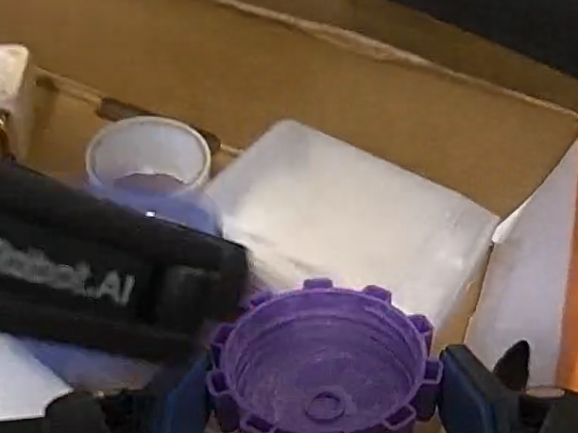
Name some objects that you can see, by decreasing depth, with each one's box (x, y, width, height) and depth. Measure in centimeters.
- white cup: [86, 116, 126, 79]; 24.3 cm
- clear plastic container: [207, 121, 291, 205]; 21.8 cm

